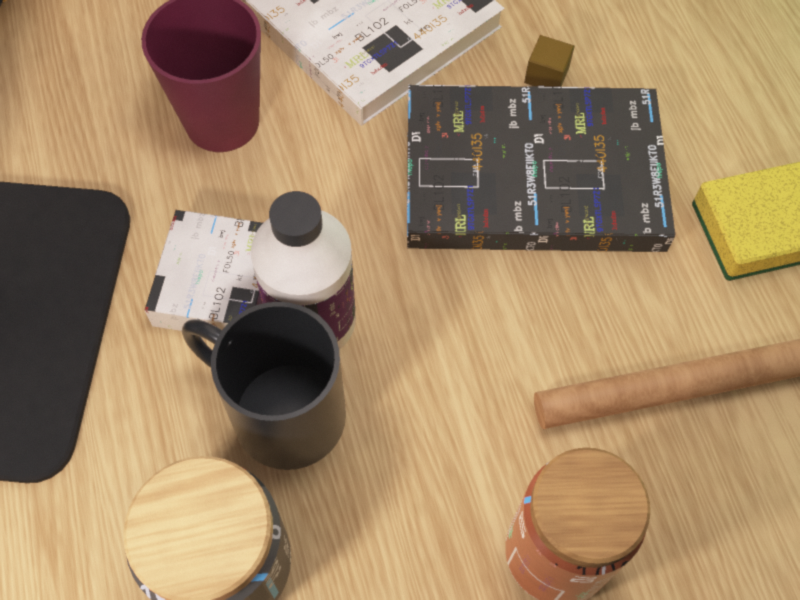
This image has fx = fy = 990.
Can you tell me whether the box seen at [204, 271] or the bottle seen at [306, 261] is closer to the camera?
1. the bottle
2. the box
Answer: 1. the bottle
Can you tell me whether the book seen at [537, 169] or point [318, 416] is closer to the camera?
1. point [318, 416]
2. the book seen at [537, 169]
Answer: 1. point [318, 416]
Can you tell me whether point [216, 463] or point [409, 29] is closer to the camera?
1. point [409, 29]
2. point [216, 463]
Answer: 2. point [216, 463]
